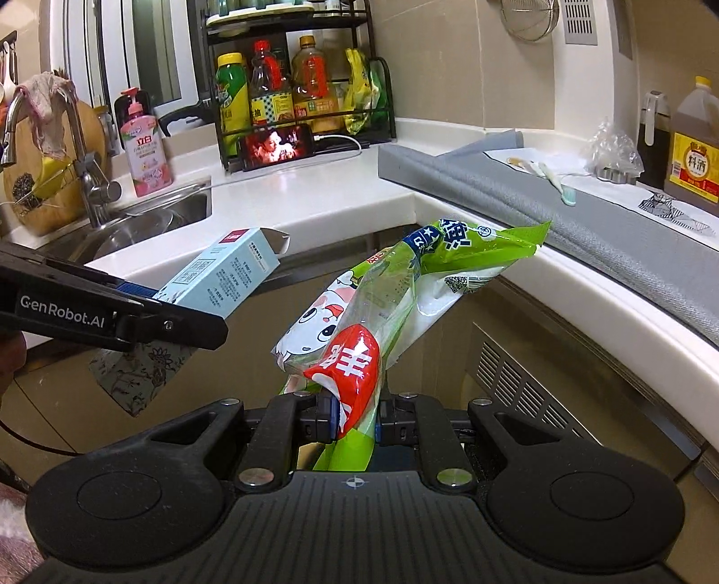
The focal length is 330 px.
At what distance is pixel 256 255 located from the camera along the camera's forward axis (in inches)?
7.91

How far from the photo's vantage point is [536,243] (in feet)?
0.40

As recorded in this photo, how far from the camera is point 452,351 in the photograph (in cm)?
44.4

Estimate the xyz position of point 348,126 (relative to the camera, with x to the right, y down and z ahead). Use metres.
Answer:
(-0.024, -0.391, 0.700)

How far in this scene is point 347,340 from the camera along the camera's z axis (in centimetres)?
11.2

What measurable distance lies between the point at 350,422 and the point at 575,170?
54.9 cm

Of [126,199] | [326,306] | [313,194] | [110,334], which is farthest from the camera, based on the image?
[126,199]

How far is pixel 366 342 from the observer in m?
0.11

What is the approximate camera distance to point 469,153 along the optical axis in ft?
1.61

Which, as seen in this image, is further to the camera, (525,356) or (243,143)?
(243,143)

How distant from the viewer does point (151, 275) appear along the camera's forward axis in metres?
0.30

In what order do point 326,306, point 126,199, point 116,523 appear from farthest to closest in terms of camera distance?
1. point 126,199
2. point 326,306
3. point 116,523

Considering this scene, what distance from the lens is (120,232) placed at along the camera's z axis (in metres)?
0.50

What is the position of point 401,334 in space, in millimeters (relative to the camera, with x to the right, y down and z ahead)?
(17, 14, 129)

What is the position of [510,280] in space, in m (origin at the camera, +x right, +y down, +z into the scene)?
(0.132, -0.015, 0.271)

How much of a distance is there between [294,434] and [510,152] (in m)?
0.59

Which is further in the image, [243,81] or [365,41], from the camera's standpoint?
[365,41]

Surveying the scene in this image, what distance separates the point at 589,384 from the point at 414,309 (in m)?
0.21

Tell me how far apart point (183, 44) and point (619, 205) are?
3.392 feet

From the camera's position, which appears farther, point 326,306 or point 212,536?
point 326,306

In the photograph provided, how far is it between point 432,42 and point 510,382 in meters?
0.62

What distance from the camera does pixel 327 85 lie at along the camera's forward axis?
633 millimetres

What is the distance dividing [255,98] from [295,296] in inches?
19.38
